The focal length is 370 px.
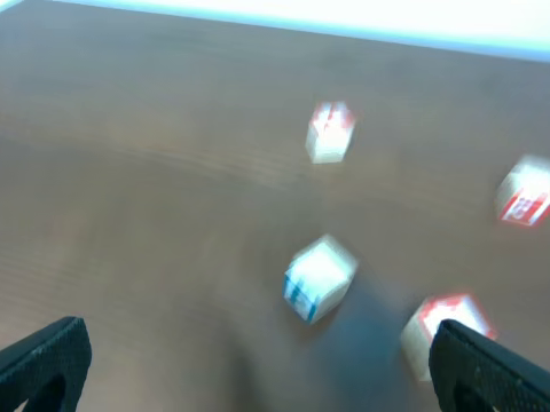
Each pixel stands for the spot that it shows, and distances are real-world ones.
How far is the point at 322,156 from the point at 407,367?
19.4 centimetres

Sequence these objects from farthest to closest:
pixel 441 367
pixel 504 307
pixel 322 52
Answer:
pixel 322 52
pixel 504 307
pixel 441 367

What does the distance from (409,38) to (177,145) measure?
41.2cm

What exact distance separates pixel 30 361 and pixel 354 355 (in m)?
0.198

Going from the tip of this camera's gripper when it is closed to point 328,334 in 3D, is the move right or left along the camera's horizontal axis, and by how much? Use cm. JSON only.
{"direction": "right", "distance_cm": 3.9}

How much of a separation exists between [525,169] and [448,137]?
7.5cm

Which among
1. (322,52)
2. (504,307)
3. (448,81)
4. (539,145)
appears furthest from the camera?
(322,52)

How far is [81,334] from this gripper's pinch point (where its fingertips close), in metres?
0.044

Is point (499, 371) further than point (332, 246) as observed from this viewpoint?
No

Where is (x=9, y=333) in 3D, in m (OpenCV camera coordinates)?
(-0.166, 0.080, 0.223)

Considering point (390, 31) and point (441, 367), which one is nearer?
point (441, 367)

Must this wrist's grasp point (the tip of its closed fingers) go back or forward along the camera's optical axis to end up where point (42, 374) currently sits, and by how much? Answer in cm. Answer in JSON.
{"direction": "back", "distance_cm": 2.1}

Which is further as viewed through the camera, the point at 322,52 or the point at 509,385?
the point at 322,52

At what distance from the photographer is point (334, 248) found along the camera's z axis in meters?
0.285

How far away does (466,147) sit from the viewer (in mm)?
385

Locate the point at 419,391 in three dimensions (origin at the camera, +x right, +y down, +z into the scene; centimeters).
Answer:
(8.4, 10.8, 21.9)

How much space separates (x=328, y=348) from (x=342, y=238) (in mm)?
89

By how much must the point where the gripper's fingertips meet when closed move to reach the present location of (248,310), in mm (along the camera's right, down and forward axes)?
(-13, 36, 151)

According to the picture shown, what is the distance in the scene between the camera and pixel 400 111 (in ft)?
1.389

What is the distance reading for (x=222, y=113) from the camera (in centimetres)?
40.0

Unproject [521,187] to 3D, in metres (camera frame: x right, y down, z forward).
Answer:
(0.194, -0.015, 0.301)

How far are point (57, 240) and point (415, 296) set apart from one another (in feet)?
0.867

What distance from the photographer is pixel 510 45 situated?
554 millimetres

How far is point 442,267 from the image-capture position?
281 mm

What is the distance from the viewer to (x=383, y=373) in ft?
0.739

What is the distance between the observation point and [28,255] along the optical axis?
0.262m

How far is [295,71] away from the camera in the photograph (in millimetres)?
474
